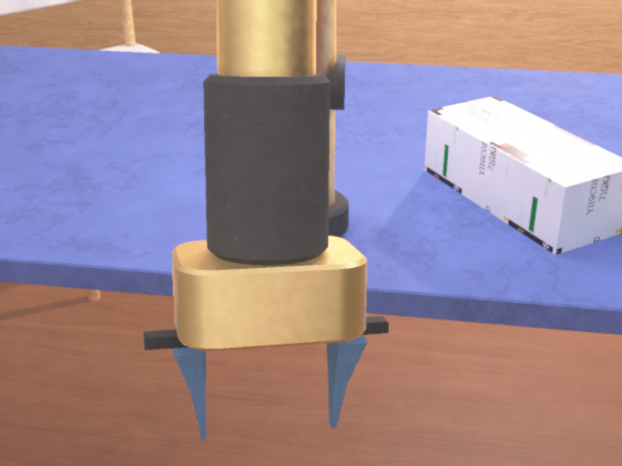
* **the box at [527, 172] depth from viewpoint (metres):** 0.91
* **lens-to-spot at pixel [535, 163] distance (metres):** 0.91
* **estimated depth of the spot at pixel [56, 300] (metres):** 2.12
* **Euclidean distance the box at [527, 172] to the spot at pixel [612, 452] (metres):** 0.95
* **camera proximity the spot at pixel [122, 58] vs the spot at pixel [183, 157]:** spot at pixel [183, 157]
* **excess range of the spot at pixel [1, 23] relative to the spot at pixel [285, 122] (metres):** 3.13
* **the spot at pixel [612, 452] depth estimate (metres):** 1.66
